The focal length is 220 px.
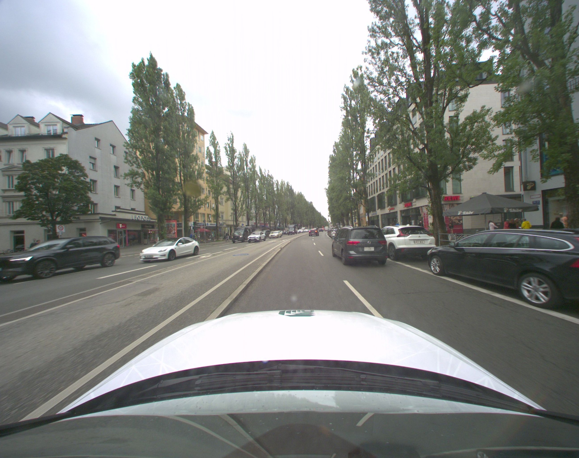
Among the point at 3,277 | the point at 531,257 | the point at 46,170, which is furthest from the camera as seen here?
the point at 46,170

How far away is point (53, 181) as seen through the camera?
2263 centimetres

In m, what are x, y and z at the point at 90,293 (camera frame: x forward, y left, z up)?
(5.57, 5.22, -1.67)

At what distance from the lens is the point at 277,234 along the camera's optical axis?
1818 inches

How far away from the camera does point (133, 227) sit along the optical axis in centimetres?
3468

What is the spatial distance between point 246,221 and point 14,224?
164 ft

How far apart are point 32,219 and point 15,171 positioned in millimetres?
10077

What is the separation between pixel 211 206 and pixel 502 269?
5403cm

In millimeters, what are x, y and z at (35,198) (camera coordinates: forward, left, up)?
(23572, 28107, 3079)

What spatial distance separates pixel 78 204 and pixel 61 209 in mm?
7284

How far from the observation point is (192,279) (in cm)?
665

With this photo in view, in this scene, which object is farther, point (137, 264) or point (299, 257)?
point (137, 264)

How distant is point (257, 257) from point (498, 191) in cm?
3270

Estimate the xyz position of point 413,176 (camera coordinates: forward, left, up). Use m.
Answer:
(16.25, -8.96, 3.81)

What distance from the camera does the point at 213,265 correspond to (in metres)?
9.35

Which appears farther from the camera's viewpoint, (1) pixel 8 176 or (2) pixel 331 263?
(1) pixel 8 176

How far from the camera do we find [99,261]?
38.0 feet

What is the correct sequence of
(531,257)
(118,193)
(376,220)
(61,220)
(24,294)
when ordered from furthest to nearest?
(376,220) > (118,193) > (61,220) > (24,294) > (531,257)

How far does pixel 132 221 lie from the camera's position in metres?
32.2

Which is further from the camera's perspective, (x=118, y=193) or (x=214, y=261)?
(x=118, y=193)

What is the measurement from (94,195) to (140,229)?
765 cm

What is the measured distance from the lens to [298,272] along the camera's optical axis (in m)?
7.65

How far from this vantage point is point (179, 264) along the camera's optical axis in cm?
1122
